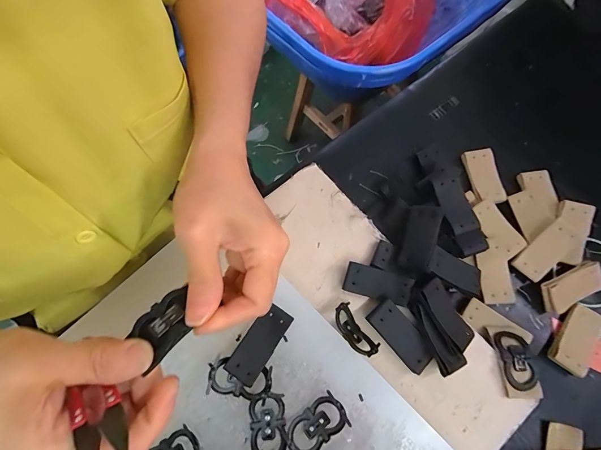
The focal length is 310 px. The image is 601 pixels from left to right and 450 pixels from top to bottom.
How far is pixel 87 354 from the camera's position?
166mm

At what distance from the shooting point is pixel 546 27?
0.473 m

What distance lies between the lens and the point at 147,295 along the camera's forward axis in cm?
30.6

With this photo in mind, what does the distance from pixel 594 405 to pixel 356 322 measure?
227 mm

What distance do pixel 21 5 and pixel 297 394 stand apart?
29.0 centimetres

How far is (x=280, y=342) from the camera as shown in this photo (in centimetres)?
26.0

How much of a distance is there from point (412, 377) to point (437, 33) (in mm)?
737

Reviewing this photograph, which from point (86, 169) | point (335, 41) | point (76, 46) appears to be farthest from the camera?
point (335, 41)

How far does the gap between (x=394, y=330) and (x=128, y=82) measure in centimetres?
27.2

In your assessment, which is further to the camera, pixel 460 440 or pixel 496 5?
pixel 496 5

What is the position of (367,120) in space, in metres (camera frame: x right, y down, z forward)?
(0.089, -0.139, 0.416)

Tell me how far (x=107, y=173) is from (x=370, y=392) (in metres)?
0.253

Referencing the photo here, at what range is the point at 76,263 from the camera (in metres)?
0.231

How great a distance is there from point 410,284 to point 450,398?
0.100m

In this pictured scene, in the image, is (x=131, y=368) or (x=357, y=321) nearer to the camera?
(x=131, y=368)

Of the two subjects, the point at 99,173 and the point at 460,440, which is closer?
the point at 99,173

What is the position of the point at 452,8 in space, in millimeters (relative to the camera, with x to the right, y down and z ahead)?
(335, -477, 693)

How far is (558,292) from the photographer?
11.71 inches

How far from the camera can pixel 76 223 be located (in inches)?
8.38

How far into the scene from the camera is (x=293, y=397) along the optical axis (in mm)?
250

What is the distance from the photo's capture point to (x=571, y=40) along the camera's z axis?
0.445 meters

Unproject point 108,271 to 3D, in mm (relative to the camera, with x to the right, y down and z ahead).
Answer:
(-160, 39, 261)

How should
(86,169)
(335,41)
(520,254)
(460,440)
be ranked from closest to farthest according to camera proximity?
(86,169), (460,440), (520,254), (335,41)
